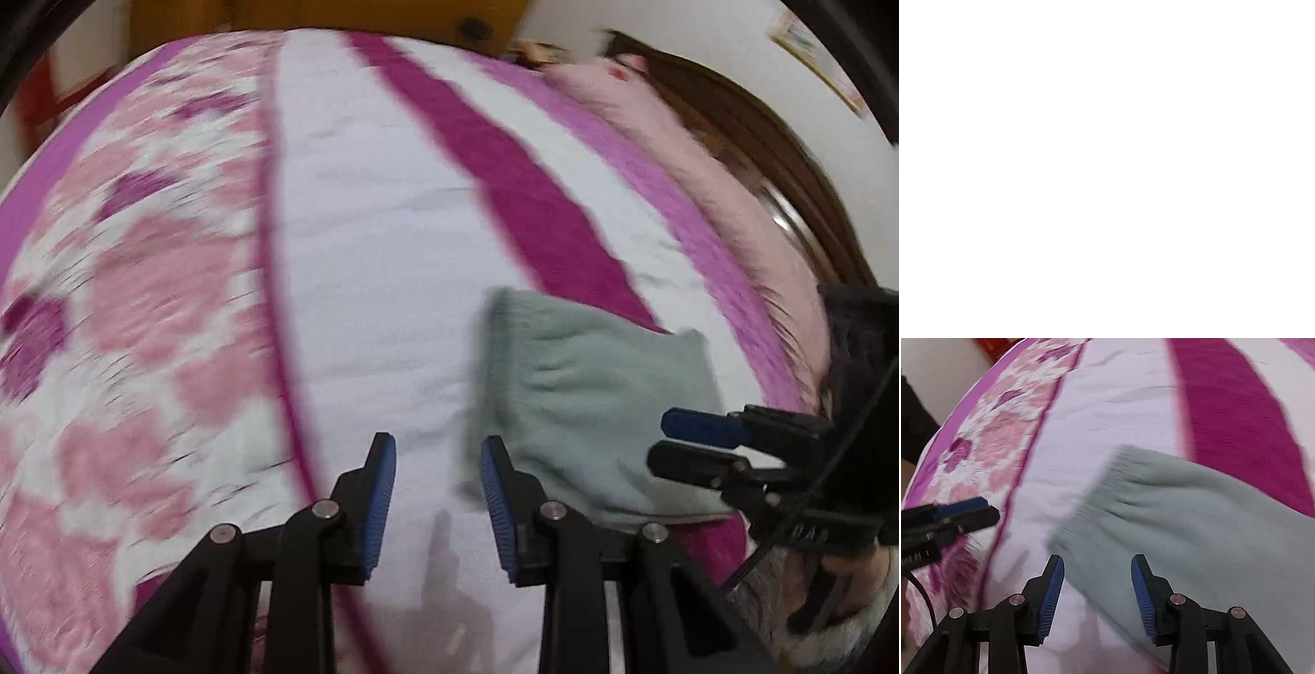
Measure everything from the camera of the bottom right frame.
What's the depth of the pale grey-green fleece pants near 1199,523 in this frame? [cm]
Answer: approximately 18.4 cm
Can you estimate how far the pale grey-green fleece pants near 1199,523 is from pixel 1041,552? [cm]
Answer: approximately 16.5 cm
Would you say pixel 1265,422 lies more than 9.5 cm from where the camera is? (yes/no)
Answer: yes
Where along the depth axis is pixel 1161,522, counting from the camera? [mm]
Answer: approximately 195 mm
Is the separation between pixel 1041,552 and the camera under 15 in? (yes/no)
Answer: yes
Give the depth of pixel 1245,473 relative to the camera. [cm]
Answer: approximately 19.8 cm
